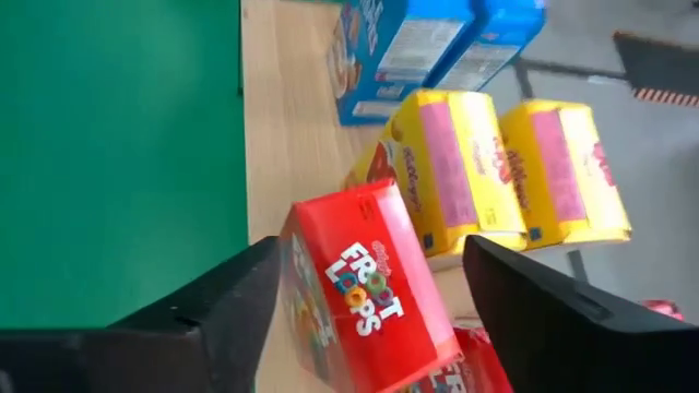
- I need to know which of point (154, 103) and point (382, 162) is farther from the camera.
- point (154, 103)
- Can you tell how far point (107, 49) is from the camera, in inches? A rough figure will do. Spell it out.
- sixteen inches
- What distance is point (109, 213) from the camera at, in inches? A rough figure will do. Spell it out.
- fourteen inches
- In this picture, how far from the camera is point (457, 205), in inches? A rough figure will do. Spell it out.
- six inches
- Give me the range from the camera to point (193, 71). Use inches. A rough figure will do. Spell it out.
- seventeen inches
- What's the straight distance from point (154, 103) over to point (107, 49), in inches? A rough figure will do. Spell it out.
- three inches
